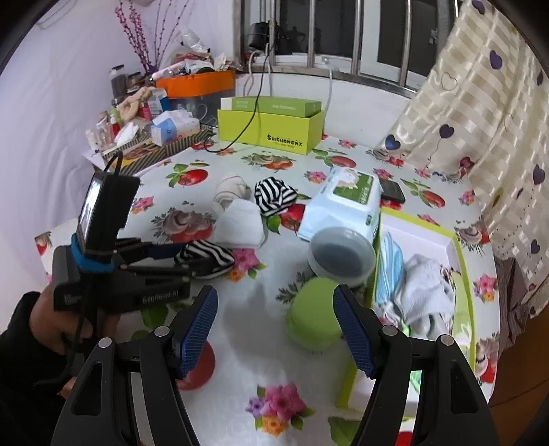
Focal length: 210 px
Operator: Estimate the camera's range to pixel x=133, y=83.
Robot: I'd estimate 26.6 in.
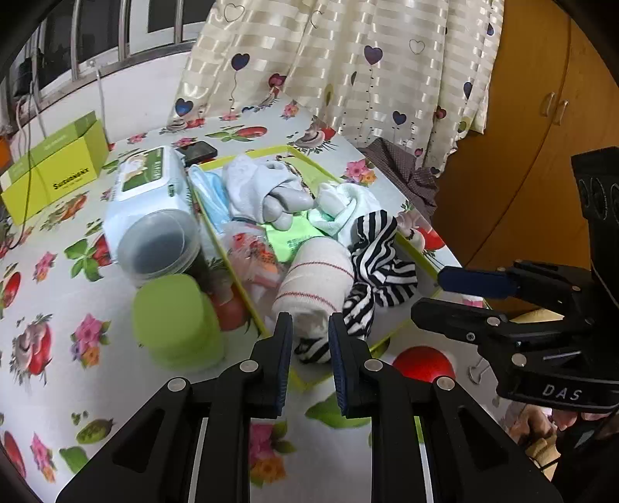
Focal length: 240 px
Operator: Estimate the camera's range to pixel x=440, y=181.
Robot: I'd estimate 33.0 in.
